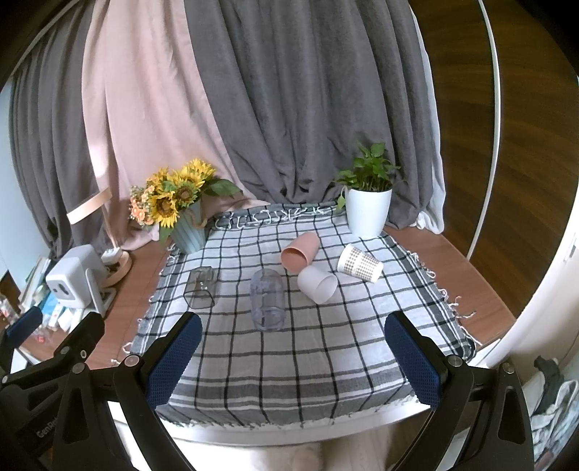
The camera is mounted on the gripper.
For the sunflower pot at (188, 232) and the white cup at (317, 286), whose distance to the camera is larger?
The sunflower pot.
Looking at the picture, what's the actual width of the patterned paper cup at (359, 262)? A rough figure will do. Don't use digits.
Six centimetres.
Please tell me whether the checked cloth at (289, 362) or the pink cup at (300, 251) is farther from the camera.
The pink cup.
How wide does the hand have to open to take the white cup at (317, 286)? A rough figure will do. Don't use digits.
Nine centimetres.
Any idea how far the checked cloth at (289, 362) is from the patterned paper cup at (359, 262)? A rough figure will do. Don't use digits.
Twenty-six centimetres.
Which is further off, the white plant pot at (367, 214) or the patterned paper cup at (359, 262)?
The white plant pot.
